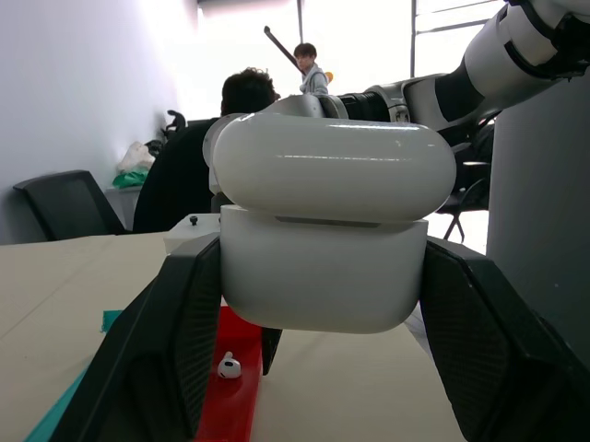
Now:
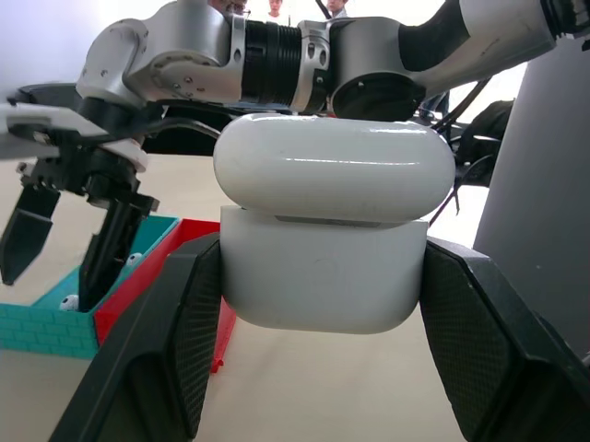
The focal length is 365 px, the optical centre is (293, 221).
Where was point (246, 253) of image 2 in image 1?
moved
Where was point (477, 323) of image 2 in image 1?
on the gripper
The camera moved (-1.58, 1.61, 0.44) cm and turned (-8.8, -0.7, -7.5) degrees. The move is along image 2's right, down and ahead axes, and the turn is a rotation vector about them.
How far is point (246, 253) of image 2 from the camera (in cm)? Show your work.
Match in image 1: it moved, so can't triangulate
Depth ≈ 8.6 cm
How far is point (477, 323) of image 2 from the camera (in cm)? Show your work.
Match in image 1: it moves with the camera, so can't triangulate
Depth ≈ 6.5 cm
